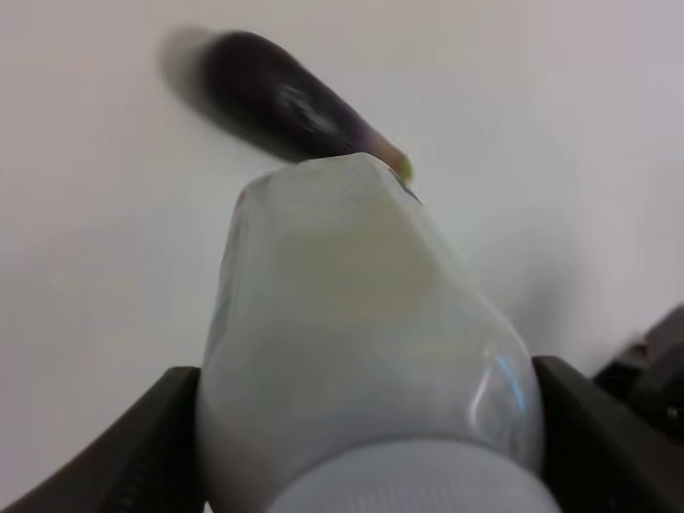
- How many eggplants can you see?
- Just one
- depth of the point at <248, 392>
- The camera is 3.7in from the point at <248, 392>.
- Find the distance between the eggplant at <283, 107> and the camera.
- Depth: 13.6in.
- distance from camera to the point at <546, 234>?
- Roughly 21.3in from the viewpoint.
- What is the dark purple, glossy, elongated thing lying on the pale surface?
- It looks like a small eggplant.
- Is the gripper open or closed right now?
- It's hard to tell from this view
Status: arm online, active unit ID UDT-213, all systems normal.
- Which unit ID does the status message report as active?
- UDT-213
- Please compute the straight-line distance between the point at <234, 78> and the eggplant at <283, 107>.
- They're about 1.1in apart.
